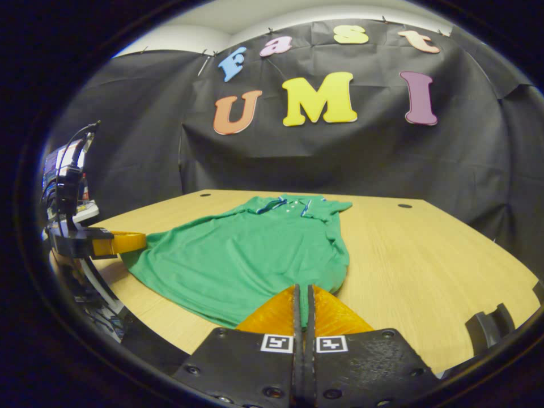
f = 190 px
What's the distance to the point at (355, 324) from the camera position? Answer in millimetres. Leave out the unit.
71
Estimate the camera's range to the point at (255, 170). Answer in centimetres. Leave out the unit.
93.1
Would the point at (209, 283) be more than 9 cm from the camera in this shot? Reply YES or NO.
YES
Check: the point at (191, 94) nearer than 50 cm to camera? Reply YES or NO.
NO
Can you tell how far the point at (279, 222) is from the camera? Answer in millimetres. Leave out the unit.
414
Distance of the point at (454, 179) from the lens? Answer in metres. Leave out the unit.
0.445
